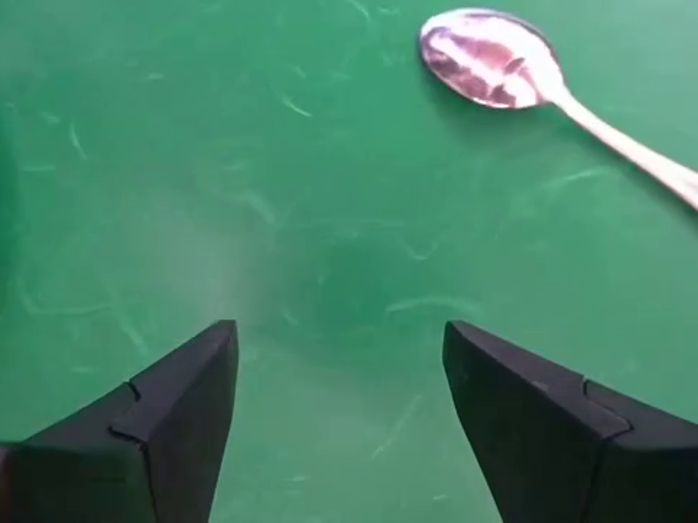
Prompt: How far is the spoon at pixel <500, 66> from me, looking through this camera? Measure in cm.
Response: The depth of the spoon at pixel <500, 66> is 20.7 cm.

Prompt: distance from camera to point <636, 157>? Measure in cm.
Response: The camera sees point <636, 157> at a depth of 20.8 cm.

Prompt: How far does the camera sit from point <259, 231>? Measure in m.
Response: Relative to the camera, point <259, 231> sits at a depth of 0.210 m.

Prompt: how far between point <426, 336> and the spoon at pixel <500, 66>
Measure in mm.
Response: In the real scene, point <426, 336> and the spoon at pixel <500, 66> are separated by 120 mm, point to point.

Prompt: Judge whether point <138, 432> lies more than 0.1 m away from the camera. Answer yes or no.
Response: no

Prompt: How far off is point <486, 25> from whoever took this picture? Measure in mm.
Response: The camera is separated from point <486, 25> by 210 mm.

